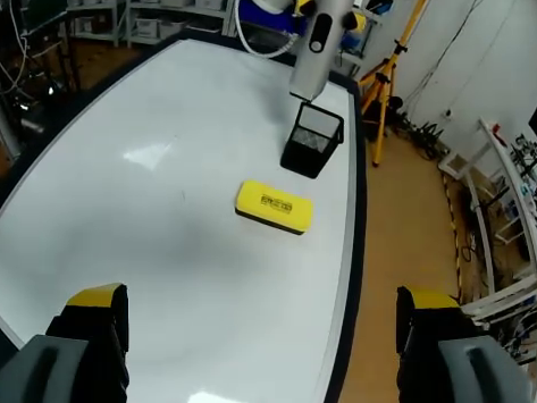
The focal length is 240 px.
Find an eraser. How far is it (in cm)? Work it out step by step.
Position in the image: (274, 207)
Edge pixels: (237, 194), (311, 219)
Span in the image = √((311 − 237)² + (219 − 194)²) = 78 px
Real span ≈ 11.2 cm
Distance from the camera = focal length × real span ÷ span in the image = 240 × 11.2 ÷ 78 = 34.5 cm
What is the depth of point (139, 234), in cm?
29.1
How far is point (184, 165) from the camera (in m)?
0.376
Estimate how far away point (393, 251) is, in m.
1.309
